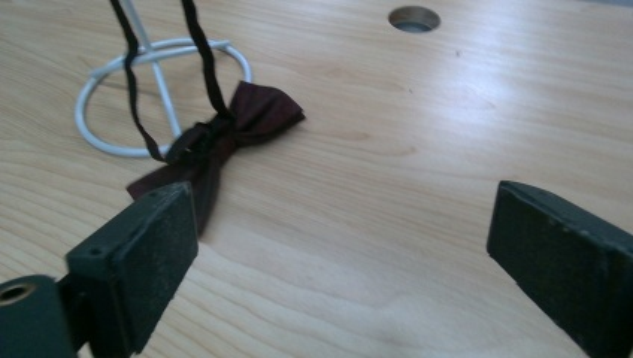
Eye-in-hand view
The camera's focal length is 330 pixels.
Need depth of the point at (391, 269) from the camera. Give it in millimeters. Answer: It's about 172 mm away.
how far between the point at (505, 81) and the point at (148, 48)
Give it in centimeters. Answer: ~27 cm
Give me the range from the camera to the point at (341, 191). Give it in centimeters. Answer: Looks like 20 cm.
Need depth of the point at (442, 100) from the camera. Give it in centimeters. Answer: Roughly 24 cm.
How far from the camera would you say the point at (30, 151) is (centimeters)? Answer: Somewhere near 23 cm.
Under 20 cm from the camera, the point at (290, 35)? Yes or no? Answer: no
